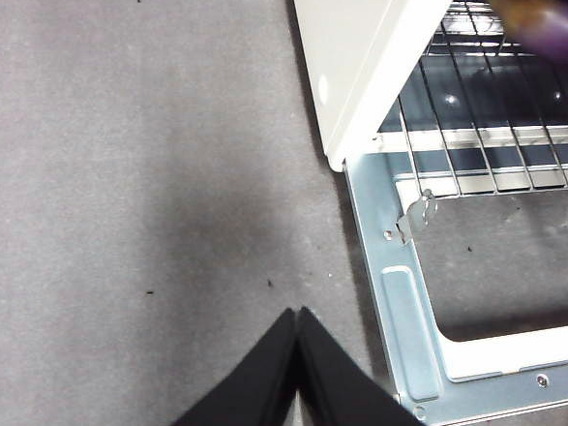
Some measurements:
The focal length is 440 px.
Operator: Distance of the grey table located at (127, 174) from the lens? Measure in m. Answer in JSON.
Robot: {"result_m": 0.307}
Operator: Of point (313, 328) and point (508, 276), is the latter farther from the camera? Answer in JSON.
Robot: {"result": true}
Operator: Give me the depth of point (266, 291). Measure in m. Answer in JSON.
Robot: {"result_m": 0.286}
Operator: does the camera sit more than 0.2 m from point (498, 376)
Answer in JSON.
Robot: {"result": true}
Operator: Please tell me the depth of point (75, 357) as seen from the camera. Measure in m. Answer in JSON.
Robot: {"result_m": 0.256}
